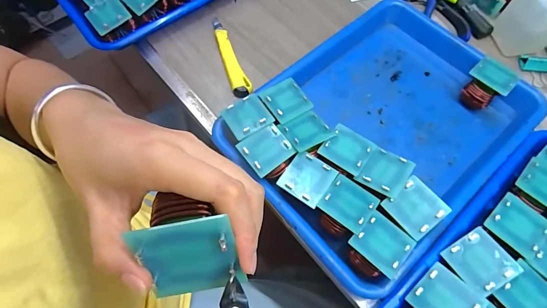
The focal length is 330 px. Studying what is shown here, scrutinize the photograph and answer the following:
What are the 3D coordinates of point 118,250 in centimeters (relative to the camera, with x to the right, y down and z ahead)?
(-7.1, 4.4, 15.0)

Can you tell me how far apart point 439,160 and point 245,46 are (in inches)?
11.50

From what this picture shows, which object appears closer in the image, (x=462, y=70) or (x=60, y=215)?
(x=60, y=215)

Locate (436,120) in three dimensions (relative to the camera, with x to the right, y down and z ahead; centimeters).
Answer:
(20.3, -4.2, 41.2)

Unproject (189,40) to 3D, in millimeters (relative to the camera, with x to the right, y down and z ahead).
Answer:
(-118, -159, 461)

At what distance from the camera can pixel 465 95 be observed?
1.356ft

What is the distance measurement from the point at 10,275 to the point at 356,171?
27.9 centimetres

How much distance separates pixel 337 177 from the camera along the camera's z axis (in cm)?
32.9

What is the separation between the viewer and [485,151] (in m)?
0.386

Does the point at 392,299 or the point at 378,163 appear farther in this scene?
the point at 378,163

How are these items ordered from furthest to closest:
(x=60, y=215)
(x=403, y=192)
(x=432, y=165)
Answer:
(x=432, y=165), (x=403, y=192), (x=60, y=215)

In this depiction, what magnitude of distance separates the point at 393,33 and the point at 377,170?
0.803 feet

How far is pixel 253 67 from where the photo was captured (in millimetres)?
443

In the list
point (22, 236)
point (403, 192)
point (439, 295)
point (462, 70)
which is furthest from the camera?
point (462, 70)

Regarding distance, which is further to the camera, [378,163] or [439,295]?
[378,163]

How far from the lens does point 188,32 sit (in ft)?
1.553

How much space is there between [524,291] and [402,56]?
1.029 ft

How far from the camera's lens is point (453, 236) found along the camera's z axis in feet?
1.042

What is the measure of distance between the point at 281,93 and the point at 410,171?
15.9cm

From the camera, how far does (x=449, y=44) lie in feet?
1.478

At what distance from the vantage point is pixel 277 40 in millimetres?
464

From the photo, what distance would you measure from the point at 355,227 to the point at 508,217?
0.483 ft

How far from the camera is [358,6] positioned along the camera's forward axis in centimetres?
50.3
